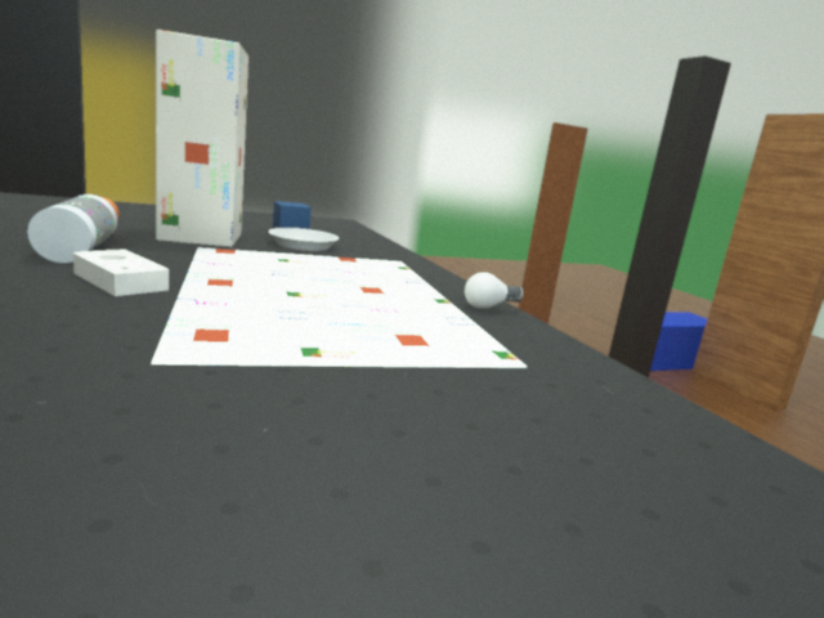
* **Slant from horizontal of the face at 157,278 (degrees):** 90 degrees
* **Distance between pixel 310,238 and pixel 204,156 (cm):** 15.8 cm
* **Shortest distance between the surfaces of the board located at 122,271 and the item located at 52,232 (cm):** 2.3 cm
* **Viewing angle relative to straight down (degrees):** 74 degrees
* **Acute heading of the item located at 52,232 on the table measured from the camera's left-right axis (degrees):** 74 degrees
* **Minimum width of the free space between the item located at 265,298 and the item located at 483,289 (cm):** 1.2 cm
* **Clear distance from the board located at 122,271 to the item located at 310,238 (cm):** 18.4 cm
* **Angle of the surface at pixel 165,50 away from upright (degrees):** 0 degrees
